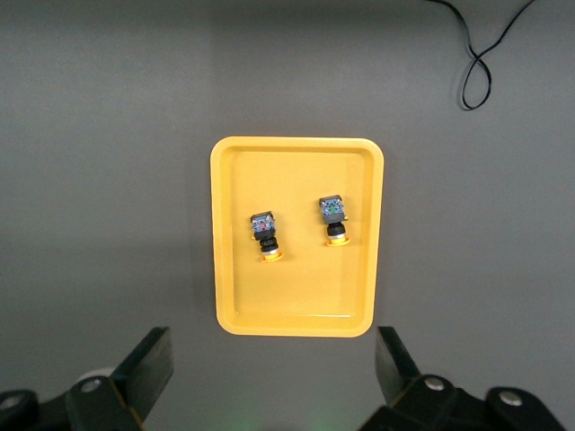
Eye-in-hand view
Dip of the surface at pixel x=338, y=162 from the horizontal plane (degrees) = 0°
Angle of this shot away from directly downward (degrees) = 13°
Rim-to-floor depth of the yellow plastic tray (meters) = 0.03 metres
